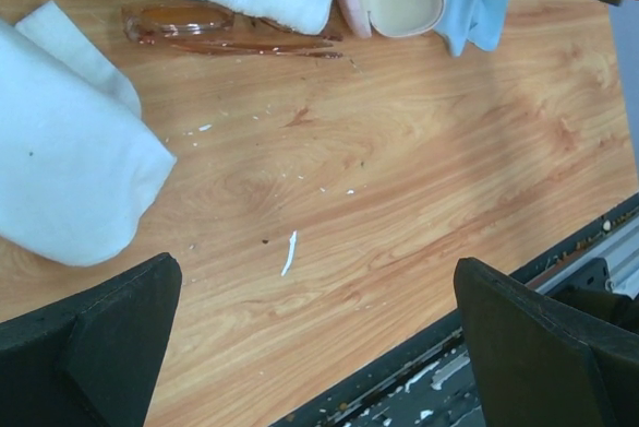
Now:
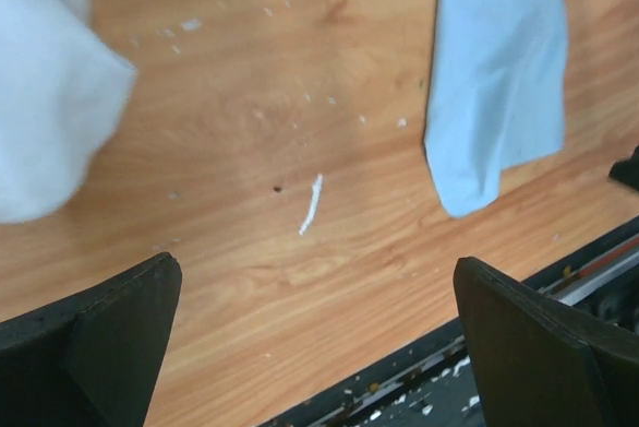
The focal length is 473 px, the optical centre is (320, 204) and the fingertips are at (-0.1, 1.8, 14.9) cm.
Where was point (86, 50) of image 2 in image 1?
[150, 145]
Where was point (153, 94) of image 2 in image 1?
[179, 174]
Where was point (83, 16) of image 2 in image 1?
[144, 123]
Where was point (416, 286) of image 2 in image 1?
[370, 316]
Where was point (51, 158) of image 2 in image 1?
[121, 217]
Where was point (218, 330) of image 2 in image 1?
[224, 352]
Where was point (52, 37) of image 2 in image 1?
[129, 136]
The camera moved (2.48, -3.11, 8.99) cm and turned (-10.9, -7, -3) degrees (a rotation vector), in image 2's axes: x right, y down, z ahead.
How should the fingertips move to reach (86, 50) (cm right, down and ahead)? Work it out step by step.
Same point in image 1: (150, 145)
Lens distortion: small
Without the rotation = (150, 145) rotated by (10.9, 7, 3) degrees = (213, 46)
Parallax in x = 213 - 86 = 127 px
Pixels from centre = 213 - 320 = -107 px
Depth = (focal length * move right - pixels from centre * move ahead) / parallax = (473 * 2.48 - (-107) * 8.99) / 127 = (1173.04 - (-961.93)) / 127 = 2134.97 / 127 = 16.8 cm
Right of the camera = (x - centre x) * depth / focal length = (86 - 320) * 16.8 / 473 = -8.3 cm
Down from the camera = (y - centre y) * depth / focal length = (50 - 204) * 16.8 / 473 = -5.5 cm
From the fingertips = (right, down, depth) - fingertips = (-8.3, -5.5, 16.8) - (-0.1, 1.8, 14.9) = (-8.2, -7.3, 1.9) cm
Between the fingers? no
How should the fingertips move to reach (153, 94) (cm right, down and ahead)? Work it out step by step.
Same point in image 1: (179, 174)
Lens distortion: small
Without the rotation = (179, 174) rotated by (10.9, 7, 3) degrees = (241, 78)
Parallax in x = 241 - 153 = 88 px
Pixels from centre = 241 - 320 = -79 px
Depth = (focal length * move right - pixels from centre * move ahead) / parallax = (473 * 2.48 - (-79) * 8.99) / 88 = (1173.04 - (-710.21)) / 88 = 1883.25 / 88 = 21.4 cm
Right of the camera = (x - centre x) * depth / focal length = (153 - 320) * 21.4 / 473 = -7.6 cm
Down from the camera = (y - centre y) * depth / focal length = (94 - 204) * 21.4 / 473 = -5.0 cm
From the fingertips = (right, down, depth) - fingertips = (-7.6, -5.0, 21.4) - (-0.1, 1.8, 14.9) = (-7.5, -6.8, 6.5) cm
Between the fingers? no
